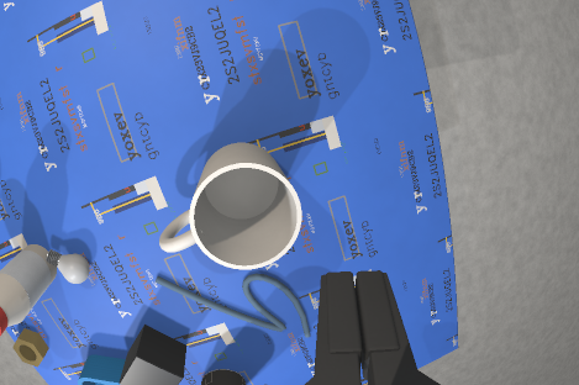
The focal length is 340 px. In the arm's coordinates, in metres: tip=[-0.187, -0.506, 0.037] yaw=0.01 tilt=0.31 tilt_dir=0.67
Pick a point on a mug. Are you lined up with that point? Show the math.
Mug: at (238, 210)
Where the gripper would land: (292, 192)
Gap right in the picture ≈ -0.034 m
Gap up in the picture ≈ -0.039 m
Picture right, in the arm's axes = (cos(yaw), sin(yaw)) = (cos(0.01), sin(0.01)) = (1.000, 0.010)
Picture up, in the arm's axes = (-sin(yaw), cos(yaw)) = (-0.010, 1.000)
Move = gap right * picture right + gap up * picture up = -0.034 * (1.000, 0.010) + (-0.039) * (-0.010, 1.000) = (-0.034, -0.039) m
Goal = tip + move = (-0.187, -0.506) + (-0.034, -0.039) = (-0.221, -0.545) m
Length of the move = sqrt((-0.034)^2 + (-0.039)^2) = 0.052 m
Lined up (within 0.02 m)? 0.052 >= 0.02, so no
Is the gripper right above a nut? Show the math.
Nut: at (35, 343)
Where the gripper would land: (292, 192)
Gap right in the picture ≈ -0.295 m
Gap up in the picture ≈ -0.169 m
Picture right, in the arm's axes = (cos(yaw), sin(yaw)) = (cos(0.01), sin(0.01)) = (1.000, 0.010)
Picture up, in the arm's axes = (-sin(yaw), cos(yaw)) = (-0.010, 1.000)
Move = gap right * picture right + gap up * picture up = -0.295 * (1.000, 0.010) + (-0.169) * (-0.010, 1.000) = (-0.293, -0.172) m
Goal = tip + move = (-0.187, -0.506) + (-0.293, -0.172) = (-0.480, -0.678) m
Length of the move = sqrt((-0.293)^2 + (-0.172)^2) = 0.340 m
Lined up (within 0.02 m)? 0.340 >= 0.02, so no
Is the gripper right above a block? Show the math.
Block: at (153, 364)
Where the gripper would land: (292, 192)
Gap right in the picture ≈ -0.136 m
Gap up in the picture ≈ -0.167 m
Picture right, in the arm's axes = (cos(yaw), sin(yaw)) = (cos(0.01), sin(0.01)) = (1.000, 0.010)
Picture up, in the arm's axes = (-sin(yaw), cos(yaw)) = (-0.010, 1.000)
Move = gap right * picture right + gap up * picture up = -0.136 * (1.000, 0.010) + (-0.167) * (-0.010, 1.000) = (-0.134, -0.168) m
Goal = tip + move = (-0.187, -0.506) + (-0.134, -0.168) = (-0.321, -0.674) m
Length of the move = sqrt((-0.134)^2 + (-0.168)^2) = 0.215 m
Lined up (within 0.02 m)? 0.215 >= 0.02, so no
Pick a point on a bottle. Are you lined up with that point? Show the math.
Bottle: at (14, 291)
Where the gripper would land: (292, 192)
Gap right in the picture ≈ -0.237 m
Gap up in the picture ≈ -0.067 m
Picture right, in the arm's axes = (cos(yaw), sin(yaw)) = (cos(0.01), sin(0.01)) = (1.000, 0.010)
Picture up, in the arm's axes = (-sin(yaw), cos(yaw)) = (-0.010, 1.000)
Move = gap right * picture right + gap up * picture up = -0.237 * (1.000, 0.010) + (-0.067) * (-0.010, 1.000) = (-0.236, -0.069) m
Goal = tip + move = (-0.187, -0.506) + (-0.236, -0.069) = (-0.423, -0.575) m
Length of the move = sqrt((-0.236)^2 + (-0.069)^2) = 0.246 m
Lined up (within 0.02 m)? 0.246 >= 0.02, so no
